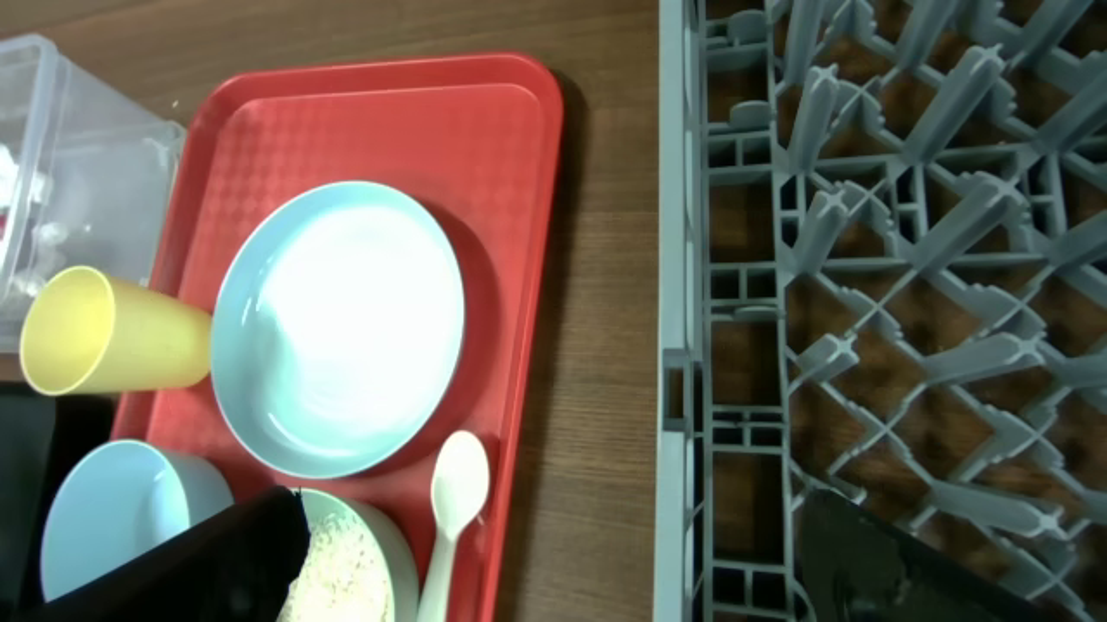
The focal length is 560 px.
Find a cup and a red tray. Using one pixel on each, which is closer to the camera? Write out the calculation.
Cup: pixel (113, 337), depth ≈ 31.3 cm
Red tray: pixel (436, 126), depth ≈ 37.3 cm
Compare the depths: 31.3 < 37.3
Closer to the camera: cup
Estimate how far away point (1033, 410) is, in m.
0.230
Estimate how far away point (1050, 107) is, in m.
0.261
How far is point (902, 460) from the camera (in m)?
0.247
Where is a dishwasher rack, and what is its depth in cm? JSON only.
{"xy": [1016, 517], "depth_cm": 17.6}
